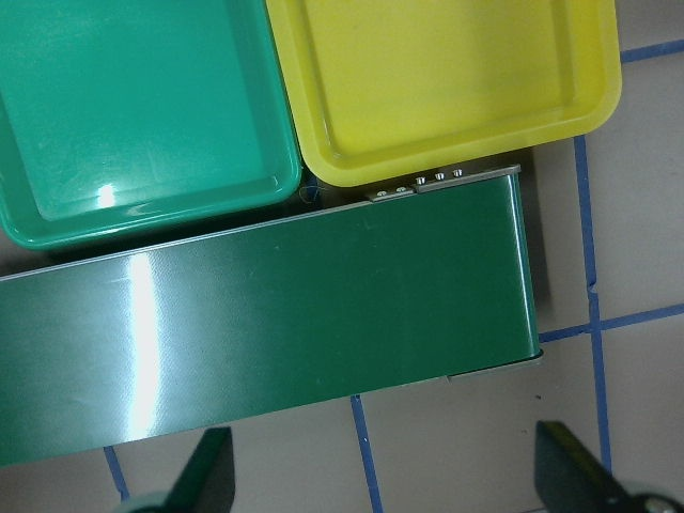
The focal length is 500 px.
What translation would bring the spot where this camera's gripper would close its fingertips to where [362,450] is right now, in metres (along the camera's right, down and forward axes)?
(0.007, 0.134, 0.331)

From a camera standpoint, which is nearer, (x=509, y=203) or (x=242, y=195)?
(x=509, y=203)

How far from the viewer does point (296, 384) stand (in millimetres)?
394

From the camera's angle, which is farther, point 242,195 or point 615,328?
point 615,328

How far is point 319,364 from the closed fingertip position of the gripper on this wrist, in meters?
0.23

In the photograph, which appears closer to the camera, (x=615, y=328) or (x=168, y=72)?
(x=168, y=72)

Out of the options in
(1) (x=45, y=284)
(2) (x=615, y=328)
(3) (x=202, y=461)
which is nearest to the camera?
(3) (x=202, y=461)

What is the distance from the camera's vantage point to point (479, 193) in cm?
36.9

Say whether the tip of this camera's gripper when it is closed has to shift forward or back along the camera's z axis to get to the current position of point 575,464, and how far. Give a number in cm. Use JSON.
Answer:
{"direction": "back", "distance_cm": 4.0}

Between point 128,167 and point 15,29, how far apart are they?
0.14m

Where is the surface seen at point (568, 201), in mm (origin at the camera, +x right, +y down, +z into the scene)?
(201, -50, 446)

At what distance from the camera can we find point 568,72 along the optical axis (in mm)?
417

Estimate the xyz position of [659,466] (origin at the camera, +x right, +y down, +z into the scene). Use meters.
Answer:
(0.329, 0.219, 0.514)

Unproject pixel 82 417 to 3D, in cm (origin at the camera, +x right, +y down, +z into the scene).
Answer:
(-20.6, 12.7, 39.1)

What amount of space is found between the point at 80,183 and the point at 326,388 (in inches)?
10.62

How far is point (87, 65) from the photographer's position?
40.2 cm

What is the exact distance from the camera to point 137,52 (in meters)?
0.40

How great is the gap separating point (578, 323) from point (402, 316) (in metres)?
0.20

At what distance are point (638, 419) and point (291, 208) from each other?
40.6cm

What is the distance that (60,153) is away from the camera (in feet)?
1.36

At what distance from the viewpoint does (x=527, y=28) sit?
0.41 m

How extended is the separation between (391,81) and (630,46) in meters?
0.20

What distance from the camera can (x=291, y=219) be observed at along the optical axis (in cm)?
37.0

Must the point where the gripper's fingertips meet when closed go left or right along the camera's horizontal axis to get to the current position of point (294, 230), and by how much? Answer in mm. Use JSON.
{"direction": "left", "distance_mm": 49}

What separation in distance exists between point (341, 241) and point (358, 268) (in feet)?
0.08

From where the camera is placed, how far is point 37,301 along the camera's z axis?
37.0 centimetres

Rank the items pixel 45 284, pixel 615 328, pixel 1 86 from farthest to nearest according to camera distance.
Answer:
pixel 615 328
pixel 1 86
pixel 45 284
